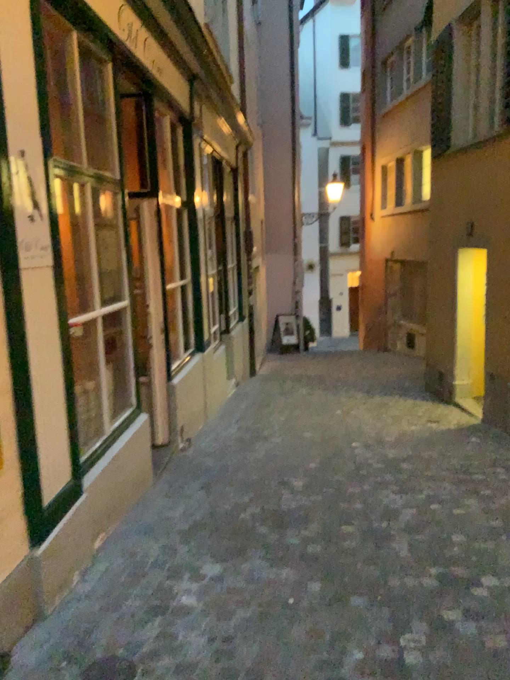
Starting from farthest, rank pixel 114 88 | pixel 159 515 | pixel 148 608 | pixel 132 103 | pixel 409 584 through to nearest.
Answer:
pixel 132 103 → pixel 114 88 → pixel 159 515 → pixel 409 584 → pixel 148 608

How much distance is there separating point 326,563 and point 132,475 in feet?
4.73

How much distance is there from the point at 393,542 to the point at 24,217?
249 cm

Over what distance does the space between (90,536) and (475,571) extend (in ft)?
6.27

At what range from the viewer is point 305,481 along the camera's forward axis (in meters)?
4.18

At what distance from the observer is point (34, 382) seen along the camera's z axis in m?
2.29

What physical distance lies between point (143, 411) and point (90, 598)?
2.18m

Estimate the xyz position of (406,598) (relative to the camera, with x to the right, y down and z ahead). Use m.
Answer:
(0.69, 1.19, 2.55)

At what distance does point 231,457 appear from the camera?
4.74 m

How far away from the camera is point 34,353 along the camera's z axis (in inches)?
90.5

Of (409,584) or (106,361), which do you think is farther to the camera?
(106,361)

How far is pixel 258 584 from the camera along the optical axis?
2621 mm

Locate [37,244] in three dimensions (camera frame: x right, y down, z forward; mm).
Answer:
(-869, -354, 2273)

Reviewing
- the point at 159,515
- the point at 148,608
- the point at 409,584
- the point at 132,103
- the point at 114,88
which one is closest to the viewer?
the point at 148,608

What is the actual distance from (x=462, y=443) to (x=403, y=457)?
2.07 feet

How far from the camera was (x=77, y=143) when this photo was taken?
2.68 metres

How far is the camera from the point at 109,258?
11.9ft

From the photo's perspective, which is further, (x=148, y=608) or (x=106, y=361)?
(x=106, y=361)

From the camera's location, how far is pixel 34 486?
7.42ft

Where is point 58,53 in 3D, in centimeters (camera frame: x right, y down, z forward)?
(-87, -124, 251)

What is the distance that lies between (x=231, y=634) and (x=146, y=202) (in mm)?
3497

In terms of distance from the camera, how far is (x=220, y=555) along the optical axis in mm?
2918
